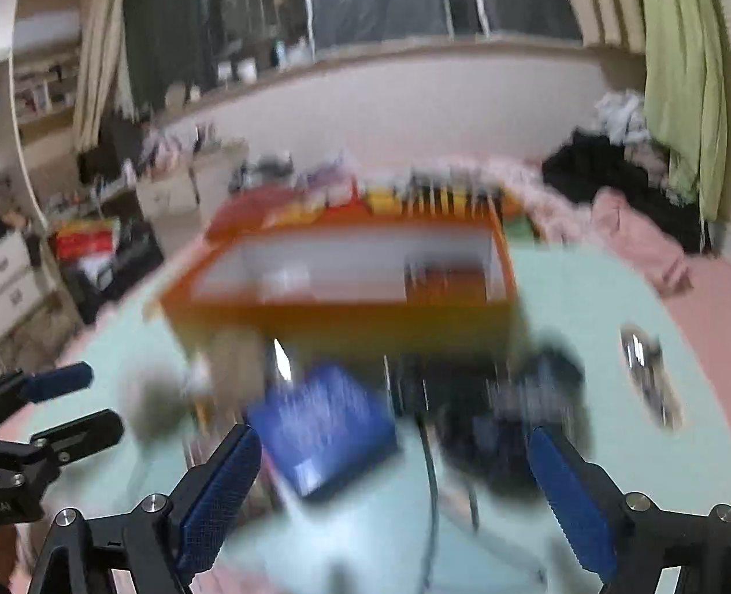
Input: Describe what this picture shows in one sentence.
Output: A blurry view past gripper fingers shows a pale green table holding an open orange container and assorted items, in a cluttered room with curtains and piles of fabric.
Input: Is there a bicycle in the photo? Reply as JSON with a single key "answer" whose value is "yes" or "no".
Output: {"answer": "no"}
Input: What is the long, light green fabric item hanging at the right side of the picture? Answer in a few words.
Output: A curtain
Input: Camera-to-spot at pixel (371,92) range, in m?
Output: 1.39
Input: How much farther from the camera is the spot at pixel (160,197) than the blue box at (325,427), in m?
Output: 1.34
